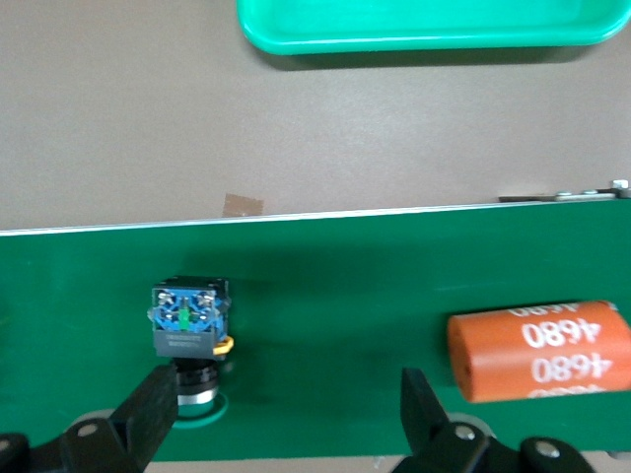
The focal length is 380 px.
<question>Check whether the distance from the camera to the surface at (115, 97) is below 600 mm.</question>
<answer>Yep.</answer>
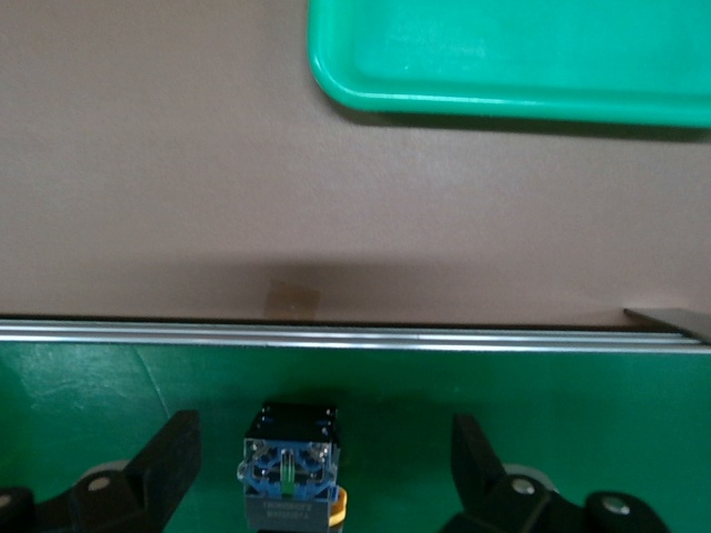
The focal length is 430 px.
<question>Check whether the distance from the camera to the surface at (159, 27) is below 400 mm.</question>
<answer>Yep.</answer>
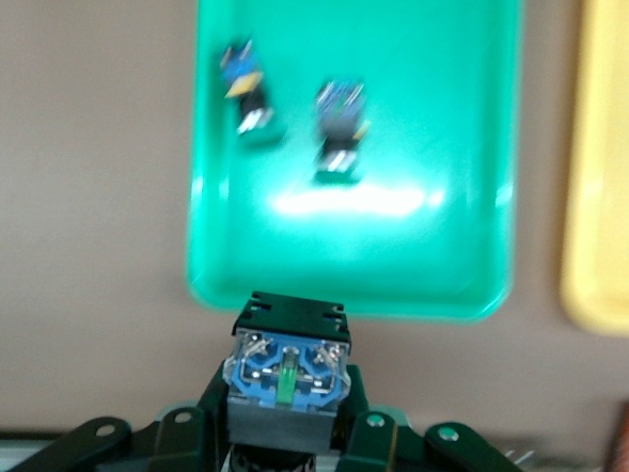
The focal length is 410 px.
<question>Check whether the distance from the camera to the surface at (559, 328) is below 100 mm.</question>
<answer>Nope.</answer>
